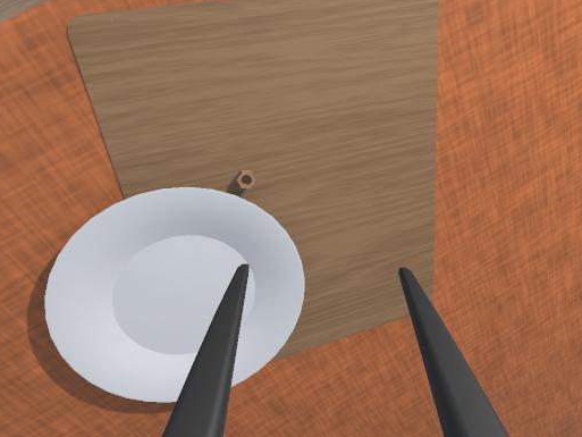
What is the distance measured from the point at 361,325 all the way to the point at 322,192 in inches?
7.71

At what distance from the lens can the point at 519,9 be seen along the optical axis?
380 mm

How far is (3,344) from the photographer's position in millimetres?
350

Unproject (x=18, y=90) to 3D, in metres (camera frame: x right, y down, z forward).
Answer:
(-0.212, -0.100, 0.283)

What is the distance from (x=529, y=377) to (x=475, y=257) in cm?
31.3

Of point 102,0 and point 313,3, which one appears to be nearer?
point 102,0

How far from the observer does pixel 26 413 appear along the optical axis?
38.3 centimetres

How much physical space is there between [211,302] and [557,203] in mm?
481

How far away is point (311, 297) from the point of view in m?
0.434

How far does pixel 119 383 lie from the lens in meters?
0.382

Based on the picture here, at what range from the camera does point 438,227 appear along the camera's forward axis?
1.489ft

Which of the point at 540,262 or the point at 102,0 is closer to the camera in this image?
the point at 102,0

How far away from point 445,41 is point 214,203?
286mm

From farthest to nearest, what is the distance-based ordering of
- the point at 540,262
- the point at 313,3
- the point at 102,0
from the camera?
the point at 540,262 > the point at 313,3 > the point at 102,0

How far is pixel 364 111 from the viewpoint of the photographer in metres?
0.370

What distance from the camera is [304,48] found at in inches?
13.04

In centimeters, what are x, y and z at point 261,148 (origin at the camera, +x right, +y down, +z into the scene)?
(-2.8, -6.9, 35.3)
